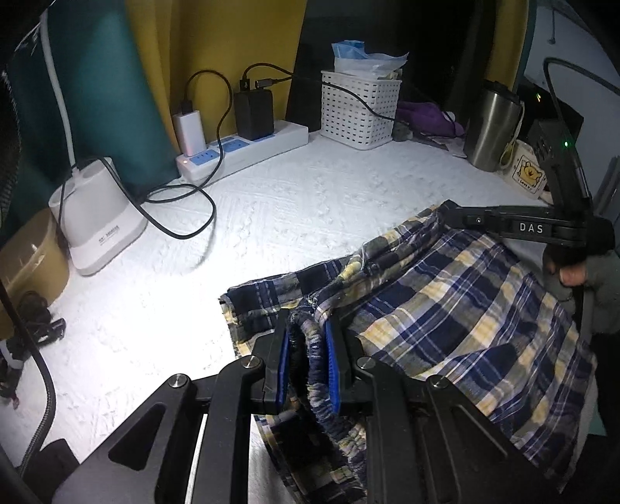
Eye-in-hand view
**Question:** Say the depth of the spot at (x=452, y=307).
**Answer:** Around 140 mm.

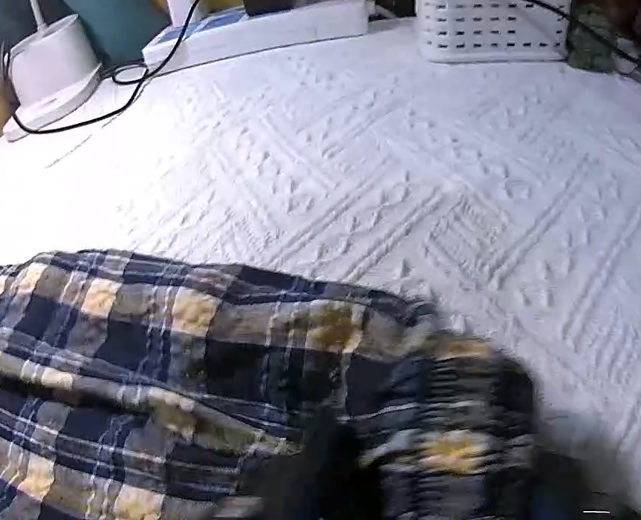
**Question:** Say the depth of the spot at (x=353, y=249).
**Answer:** Around 173 mm.

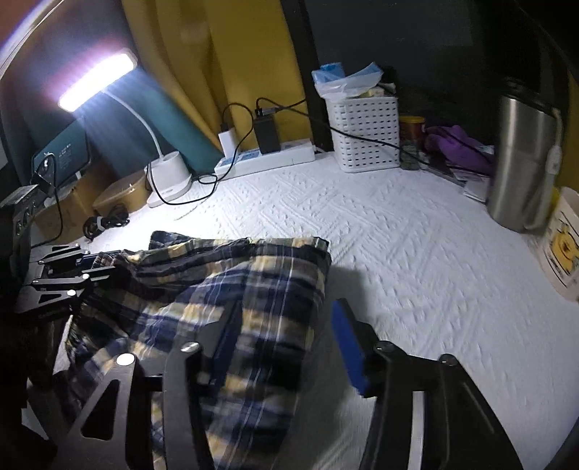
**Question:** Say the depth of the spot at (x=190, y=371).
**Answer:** Around 62 mm.

